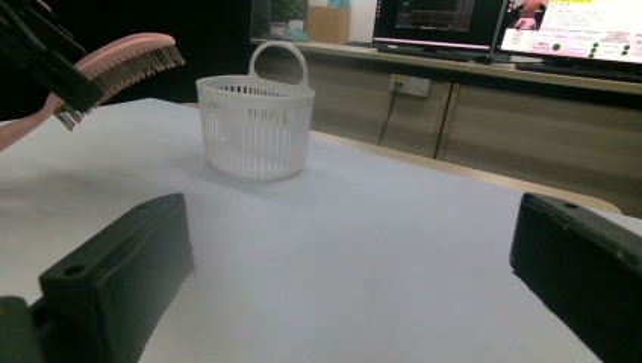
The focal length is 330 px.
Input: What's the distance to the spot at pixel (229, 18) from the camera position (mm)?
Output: 1266
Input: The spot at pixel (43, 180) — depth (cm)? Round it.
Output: 33
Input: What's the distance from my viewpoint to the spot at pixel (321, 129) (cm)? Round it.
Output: 172
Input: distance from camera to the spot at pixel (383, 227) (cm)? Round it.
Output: 30
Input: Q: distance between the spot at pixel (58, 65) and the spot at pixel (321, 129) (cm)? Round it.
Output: 151
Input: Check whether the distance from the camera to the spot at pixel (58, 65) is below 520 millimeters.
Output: yes
